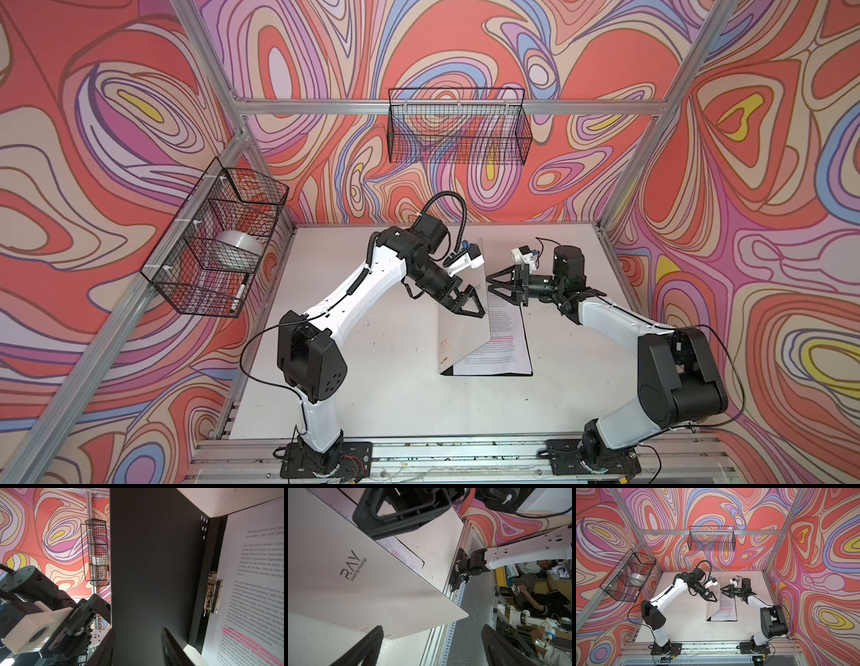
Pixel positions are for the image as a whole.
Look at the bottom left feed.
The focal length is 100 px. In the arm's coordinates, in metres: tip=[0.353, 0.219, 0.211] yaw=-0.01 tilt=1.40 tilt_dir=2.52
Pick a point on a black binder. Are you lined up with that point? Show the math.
Black binder: at (153, 565)
Where the gripper would land, going straight down: (275, 620)
Gap right in the image ≈ -0.014 m
Gap up in the image ≈ 0.067 m
Image right, in the arm's axes = (cos(yaw), sin(yaw)) = (cos(-0.01), sin(-0.01)) = (1.000, -0.010)
Image up, in the arm's axes = (-sin(yaw), cos(yaw)) = (0.010, 1.000)
Move = gap right · image right + gap up · image up = -0.014 · (1.000, -0.010) + 0.067 · (0.010, 1.000) = (-0.013, 0.067) m
Target = tip + move = (0.353, 0.219) + (-0.013, 0.067) = (0.340, 0.286) m
Length of the move = √((-0.013)² + 0.067²) = 0.068 m
Lined up (within 0.02 m)? 0.068 ≥ 0.02, so no
